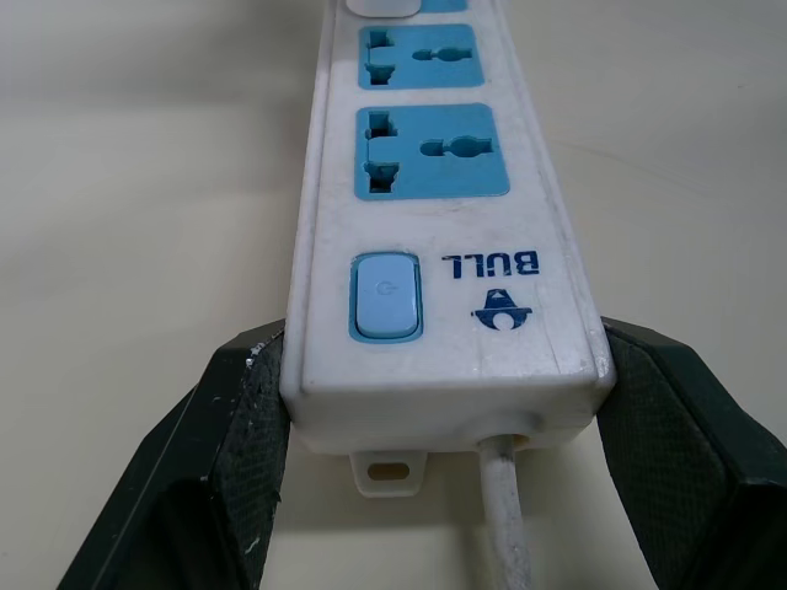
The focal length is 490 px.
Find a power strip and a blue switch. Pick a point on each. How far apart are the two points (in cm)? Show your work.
Power strip: at (444, 325), depth ~ 8.3 cm
Blue switch: at (386, 310), depth ~ 8.5 cm
Offset in the image plane ~ 1.0 cm
Depth offset = 8.5 - 8.3 = 0.2 cm
Straight-line distance = sqrt(offset in the image plane**2 + depth offset**2) = sqrt(1.0**2 + 0.2**2) = 1.0 cm
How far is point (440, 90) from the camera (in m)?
0.124
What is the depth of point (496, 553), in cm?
8.1
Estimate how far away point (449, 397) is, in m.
0.079
